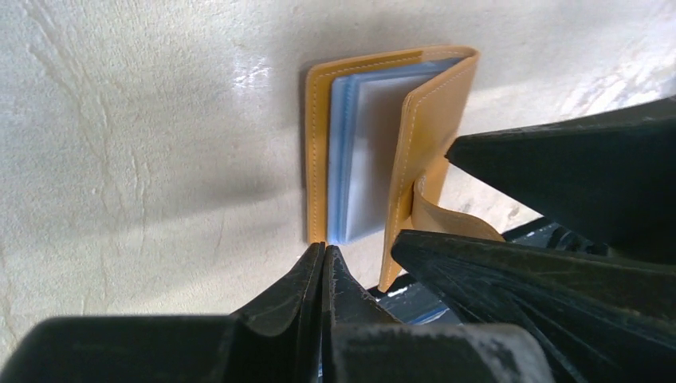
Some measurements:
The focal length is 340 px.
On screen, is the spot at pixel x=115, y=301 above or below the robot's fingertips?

below

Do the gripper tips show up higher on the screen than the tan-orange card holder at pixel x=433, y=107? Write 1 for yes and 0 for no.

0

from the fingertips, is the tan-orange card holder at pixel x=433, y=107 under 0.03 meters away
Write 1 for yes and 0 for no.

0

